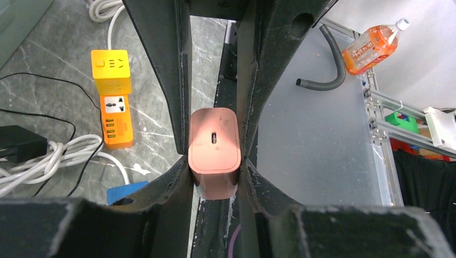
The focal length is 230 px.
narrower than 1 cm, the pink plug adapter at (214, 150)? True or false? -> False.
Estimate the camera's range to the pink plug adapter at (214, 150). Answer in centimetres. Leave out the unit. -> 12.4
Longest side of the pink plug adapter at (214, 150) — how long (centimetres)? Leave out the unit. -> 5.5
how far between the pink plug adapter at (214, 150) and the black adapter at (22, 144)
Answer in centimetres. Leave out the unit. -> 35.9
